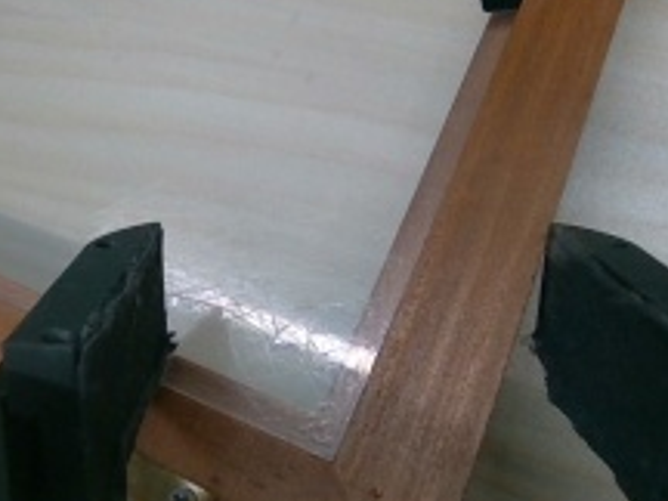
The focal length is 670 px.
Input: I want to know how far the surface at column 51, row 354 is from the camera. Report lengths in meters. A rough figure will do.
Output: 0.06 meters
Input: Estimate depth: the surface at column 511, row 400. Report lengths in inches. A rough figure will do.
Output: 5 inches
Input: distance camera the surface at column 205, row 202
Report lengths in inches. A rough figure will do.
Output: 6 inches
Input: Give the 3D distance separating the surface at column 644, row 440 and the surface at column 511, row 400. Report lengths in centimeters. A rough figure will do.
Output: 6 centimeters
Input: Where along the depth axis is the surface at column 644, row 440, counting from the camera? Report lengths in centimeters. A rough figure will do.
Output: 8 centimeters
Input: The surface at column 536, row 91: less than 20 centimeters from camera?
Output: yes
